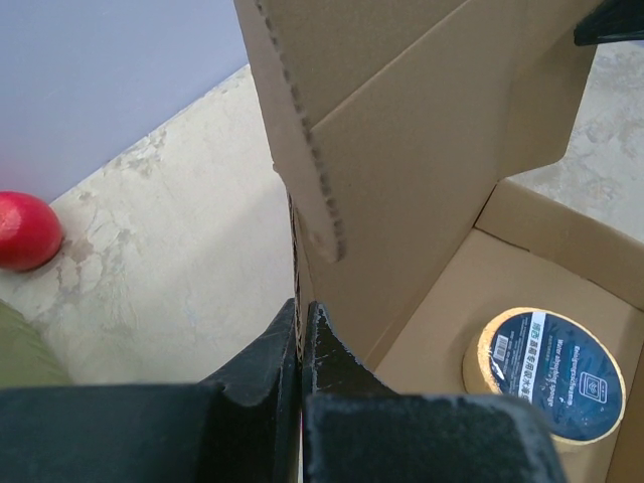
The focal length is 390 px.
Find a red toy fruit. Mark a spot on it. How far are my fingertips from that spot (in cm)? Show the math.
Where the fingertips would meet: pixel (306, 309), depth: about 14.8 cm
Red toy fruit: pixel (30, 225), depth: about 37.0 cm
Forward = object depth - fingertip depth = 37.0 - 14.8 = 22.2 cm
Right of the fingertips: about -27.6 cm
Down from the fingertips: about -4.2 cm
Straight-line distance = sqrt(forward^2 + right^2 + down^2) = sqrt(22.2^2 + (-27.6)^2 + (-4.2)^2) = 35.7 cm
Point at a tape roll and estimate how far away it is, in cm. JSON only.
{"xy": [533, 354], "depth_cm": 29.3}
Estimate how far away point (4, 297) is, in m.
0.39
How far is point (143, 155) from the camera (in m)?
0.48
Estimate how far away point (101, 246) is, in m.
0.42
